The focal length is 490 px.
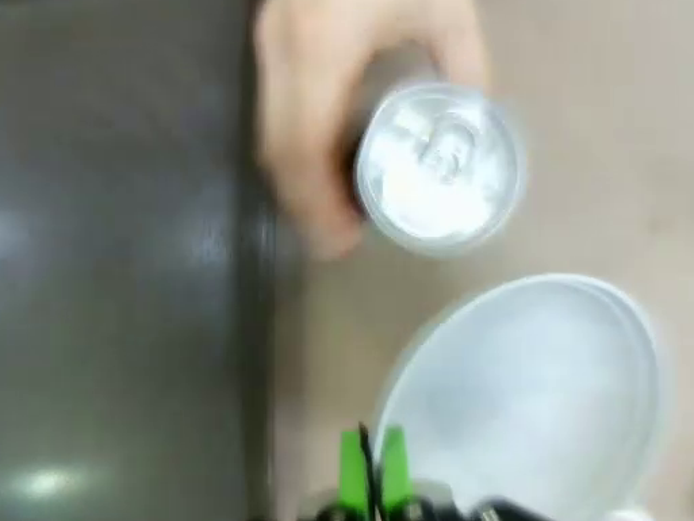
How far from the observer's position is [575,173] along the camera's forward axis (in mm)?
295

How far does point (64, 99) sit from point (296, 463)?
247 mm

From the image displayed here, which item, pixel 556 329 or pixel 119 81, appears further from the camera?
pixel 119 81

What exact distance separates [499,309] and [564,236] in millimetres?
184

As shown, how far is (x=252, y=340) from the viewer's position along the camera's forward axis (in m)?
0.260

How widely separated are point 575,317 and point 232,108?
0.188 meters

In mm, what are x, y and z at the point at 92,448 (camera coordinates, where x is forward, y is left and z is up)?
(242, 146, -108)

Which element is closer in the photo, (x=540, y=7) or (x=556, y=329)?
(x=556, y=329)

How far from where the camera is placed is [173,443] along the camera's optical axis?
0.842 ft

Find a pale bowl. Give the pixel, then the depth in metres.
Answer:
(529,382), 0.148 metres

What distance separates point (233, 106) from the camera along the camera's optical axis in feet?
0.783

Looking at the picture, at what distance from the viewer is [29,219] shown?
0.713 ft

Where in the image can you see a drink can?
[437,168]

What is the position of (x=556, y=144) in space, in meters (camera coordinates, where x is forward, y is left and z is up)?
(0.289, -0.134, 0.075)

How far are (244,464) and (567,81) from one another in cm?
31.4

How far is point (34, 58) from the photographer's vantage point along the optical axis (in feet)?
0.691

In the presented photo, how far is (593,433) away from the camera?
0.154m

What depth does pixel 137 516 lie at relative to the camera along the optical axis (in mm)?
254
